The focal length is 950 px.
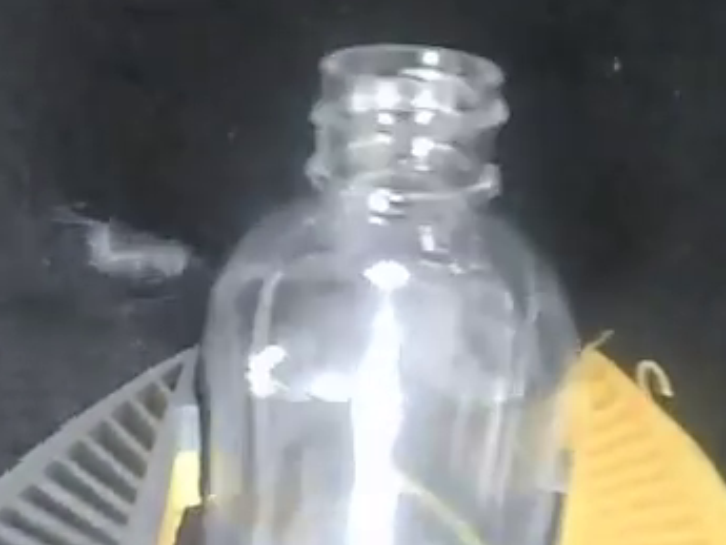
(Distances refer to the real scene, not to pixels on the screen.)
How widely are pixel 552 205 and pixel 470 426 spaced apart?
0.111ft

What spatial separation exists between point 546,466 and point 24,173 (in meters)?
0.076

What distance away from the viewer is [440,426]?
113 mm

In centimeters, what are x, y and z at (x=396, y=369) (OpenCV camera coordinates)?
(0.4, 1.1, 11.3)

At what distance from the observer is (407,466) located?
11.3 cm

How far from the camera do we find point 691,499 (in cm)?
10.1

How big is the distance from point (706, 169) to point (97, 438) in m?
0.085

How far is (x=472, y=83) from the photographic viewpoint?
11.5 centimetres

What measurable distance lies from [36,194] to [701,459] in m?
0.088

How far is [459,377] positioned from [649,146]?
1.61 inches

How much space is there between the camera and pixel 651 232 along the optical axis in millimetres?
132

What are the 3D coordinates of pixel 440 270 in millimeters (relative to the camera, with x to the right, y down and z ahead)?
(9, 0, 116)

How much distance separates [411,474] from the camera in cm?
11.3

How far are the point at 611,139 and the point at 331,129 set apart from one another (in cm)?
3.8

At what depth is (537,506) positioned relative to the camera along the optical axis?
0.111m

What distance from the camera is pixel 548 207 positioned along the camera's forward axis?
0.426ft

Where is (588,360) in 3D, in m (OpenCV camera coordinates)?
(0.030, 0.012, 0.129)

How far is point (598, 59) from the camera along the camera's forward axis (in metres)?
0.121
